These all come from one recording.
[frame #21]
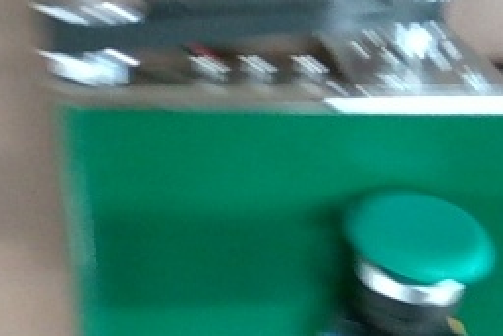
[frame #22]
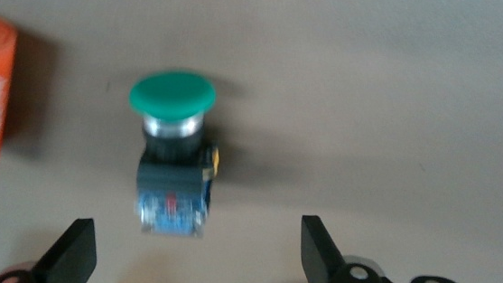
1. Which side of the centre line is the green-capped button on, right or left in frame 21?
Right.
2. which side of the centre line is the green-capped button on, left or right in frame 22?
Left.
